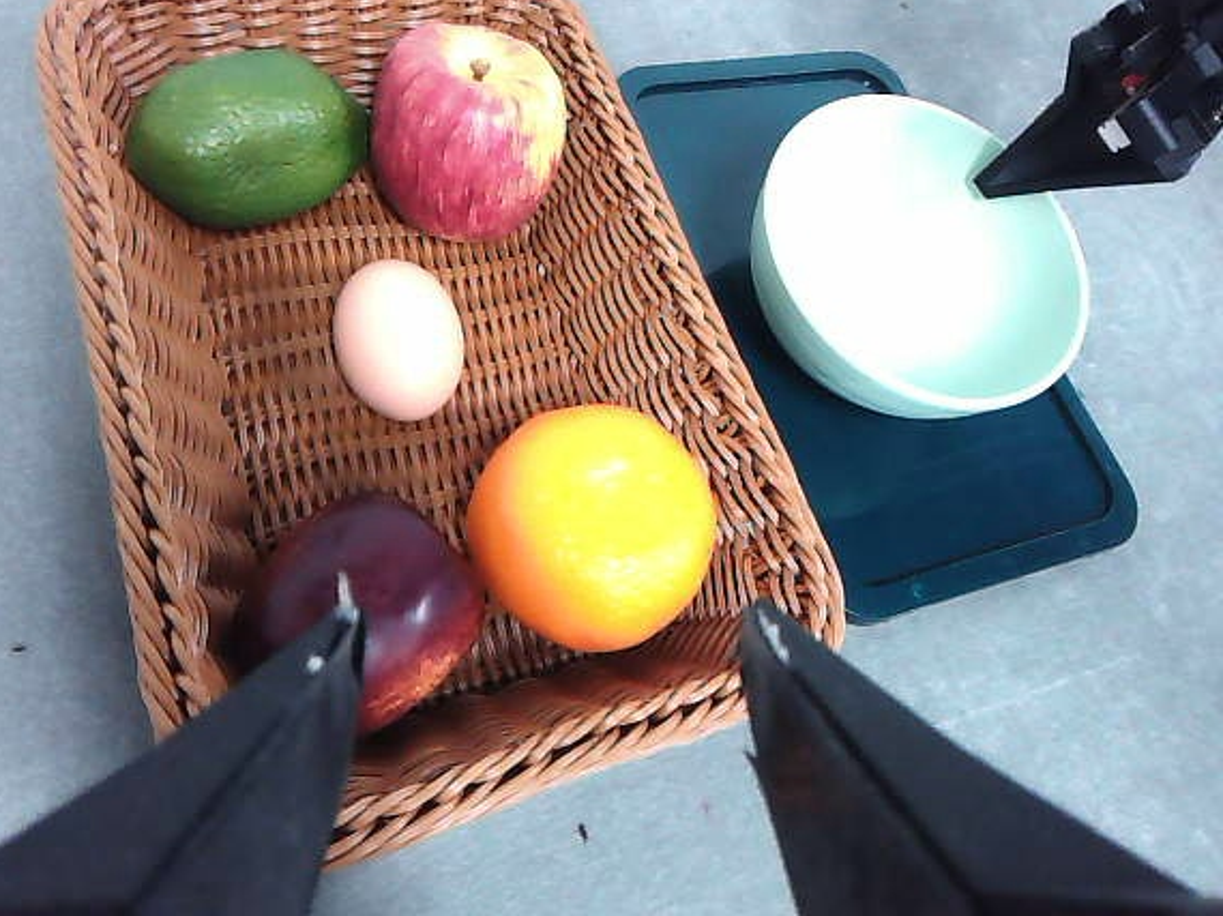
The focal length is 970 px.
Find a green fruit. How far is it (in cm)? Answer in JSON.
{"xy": [243, 138], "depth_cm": 32.6}
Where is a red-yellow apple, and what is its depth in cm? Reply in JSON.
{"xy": [466, 142], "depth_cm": 33.2}
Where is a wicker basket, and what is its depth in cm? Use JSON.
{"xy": [232, 427], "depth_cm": 32.9}
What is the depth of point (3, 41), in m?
0.39
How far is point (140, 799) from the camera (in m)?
0.08
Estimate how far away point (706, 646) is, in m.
0.31
